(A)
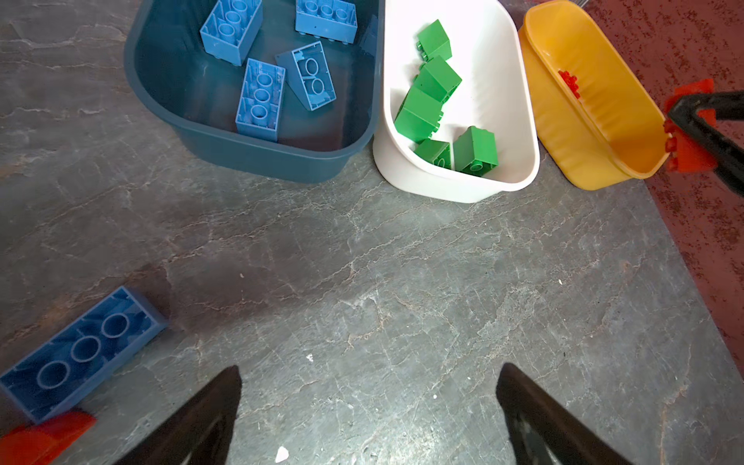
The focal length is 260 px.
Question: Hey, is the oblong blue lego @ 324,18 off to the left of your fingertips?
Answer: yes

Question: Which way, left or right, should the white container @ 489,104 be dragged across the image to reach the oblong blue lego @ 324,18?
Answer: left

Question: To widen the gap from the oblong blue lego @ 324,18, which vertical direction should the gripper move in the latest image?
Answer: down

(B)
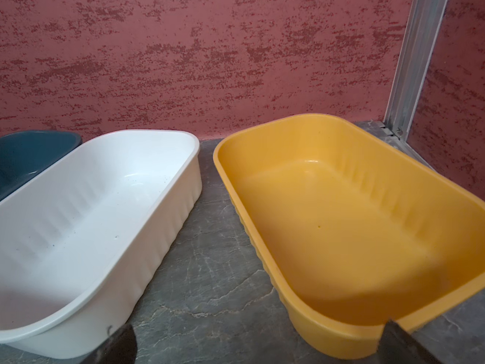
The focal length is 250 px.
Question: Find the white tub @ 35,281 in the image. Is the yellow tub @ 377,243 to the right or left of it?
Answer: right

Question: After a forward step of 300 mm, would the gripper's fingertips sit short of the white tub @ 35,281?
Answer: no

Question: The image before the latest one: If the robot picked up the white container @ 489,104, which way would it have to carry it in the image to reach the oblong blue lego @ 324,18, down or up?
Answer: up

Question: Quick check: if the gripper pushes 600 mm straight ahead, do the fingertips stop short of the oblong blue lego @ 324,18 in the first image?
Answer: no

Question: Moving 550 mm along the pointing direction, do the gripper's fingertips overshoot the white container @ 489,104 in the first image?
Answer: yes

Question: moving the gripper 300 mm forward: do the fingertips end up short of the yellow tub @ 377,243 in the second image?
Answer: no

